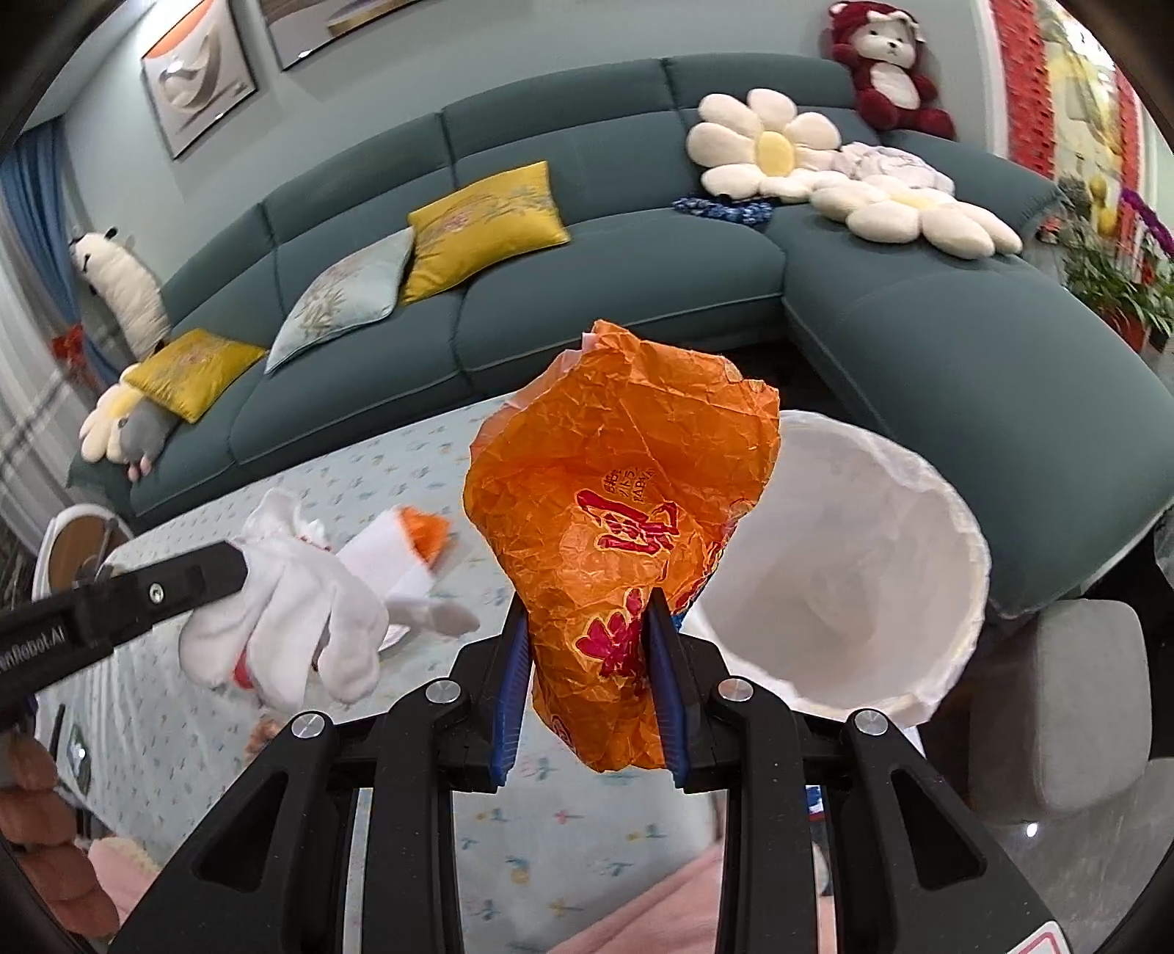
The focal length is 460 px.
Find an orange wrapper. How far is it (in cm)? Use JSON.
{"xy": [613, 478], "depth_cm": 12.2}
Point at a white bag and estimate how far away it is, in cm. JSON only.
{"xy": [845, 594], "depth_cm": 42.8}
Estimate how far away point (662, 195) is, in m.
1.083
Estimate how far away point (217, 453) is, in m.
0.927
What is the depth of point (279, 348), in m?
0.949
